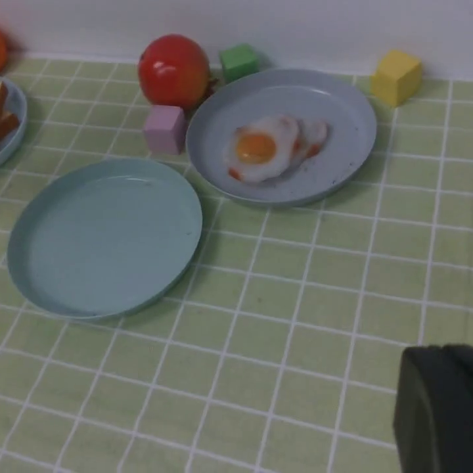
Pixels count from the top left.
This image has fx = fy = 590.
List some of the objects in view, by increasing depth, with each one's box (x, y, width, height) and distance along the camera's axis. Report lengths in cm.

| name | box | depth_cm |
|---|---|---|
| light blue plate | [7, 159, 195, 160] | 56.7 |
| fried egg | [224, 115, 105, 68] | 57.3 |
| yellow cube | [371, 50, 51, 57] | 58.0 |
| pink cube | [143, 105, 43, 49] | 59.8 |
| red apple | [138, 34, 72, 76] | 60.4 |
| gray plate | [186, 69, 190, 137] | 63.3 |
| green cube | [219, 43, 40, 40] | 63.9 |

